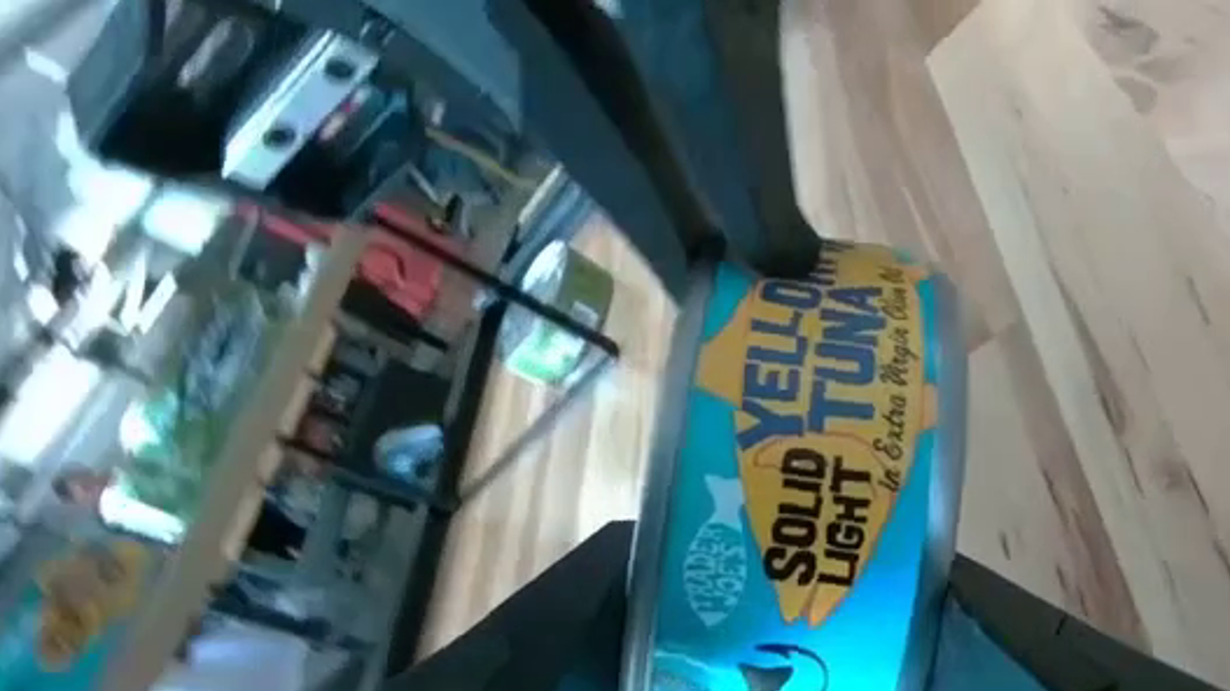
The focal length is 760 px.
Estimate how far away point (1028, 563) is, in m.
0.163
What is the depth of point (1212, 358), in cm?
15.0
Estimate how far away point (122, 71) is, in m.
0.134
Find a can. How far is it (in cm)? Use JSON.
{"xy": [808, 456], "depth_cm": 8.3}
